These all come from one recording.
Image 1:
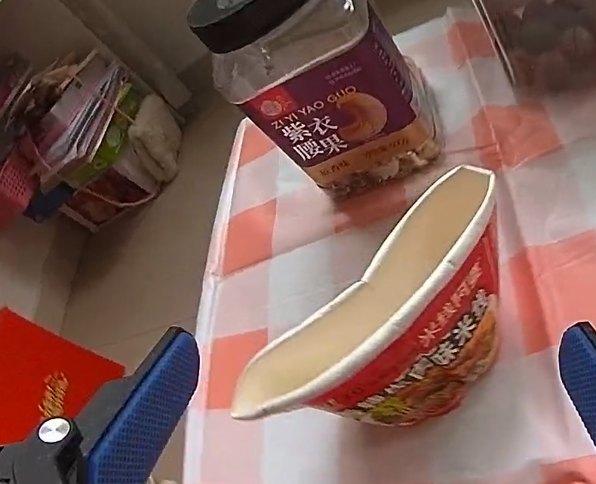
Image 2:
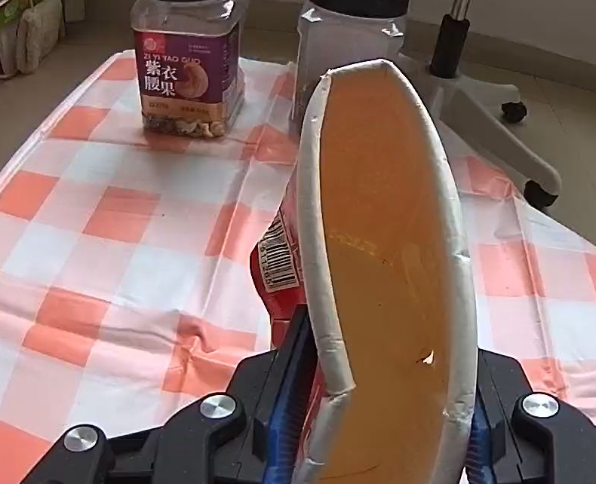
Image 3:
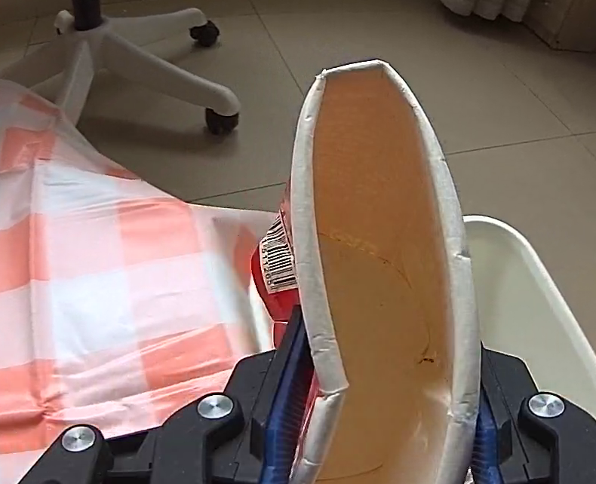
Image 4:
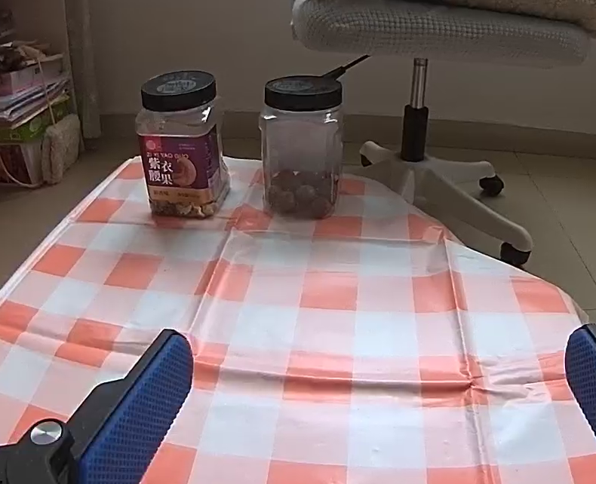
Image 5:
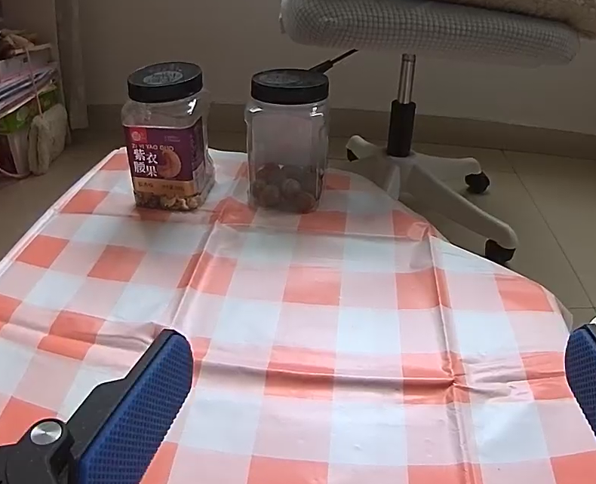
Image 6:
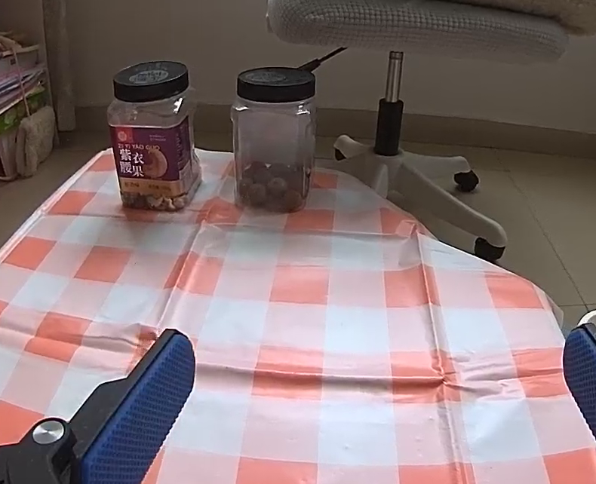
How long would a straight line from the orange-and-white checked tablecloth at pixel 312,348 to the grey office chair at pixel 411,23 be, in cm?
42.4cm
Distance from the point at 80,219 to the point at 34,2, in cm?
107.4cm
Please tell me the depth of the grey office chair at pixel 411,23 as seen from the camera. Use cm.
54.6cm
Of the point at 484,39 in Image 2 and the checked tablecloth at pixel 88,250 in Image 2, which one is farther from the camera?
the point at 484,39 in Image 2
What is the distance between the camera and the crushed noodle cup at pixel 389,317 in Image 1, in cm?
16.4cm
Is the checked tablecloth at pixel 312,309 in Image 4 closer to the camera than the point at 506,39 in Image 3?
yes
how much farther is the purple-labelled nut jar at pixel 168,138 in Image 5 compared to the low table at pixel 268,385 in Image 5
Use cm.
15.3cm
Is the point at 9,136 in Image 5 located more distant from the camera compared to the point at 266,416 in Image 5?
yes
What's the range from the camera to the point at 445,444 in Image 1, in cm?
21.1cm
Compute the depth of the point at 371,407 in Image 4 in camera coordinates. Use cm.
35.1cm
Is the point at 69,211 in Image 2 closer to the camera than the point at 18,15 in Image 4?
yes
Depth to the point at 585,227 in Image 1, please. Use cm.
21.4cm
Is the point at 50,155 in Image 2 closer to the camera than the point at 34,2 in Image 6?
yes
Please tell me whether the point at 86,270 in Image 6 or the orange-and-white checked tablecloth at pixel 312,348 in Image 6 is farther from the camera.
the point at 86,270 in Image 6
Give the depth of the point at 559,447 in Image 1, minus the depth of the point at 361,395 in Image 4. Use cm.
-18.8cm
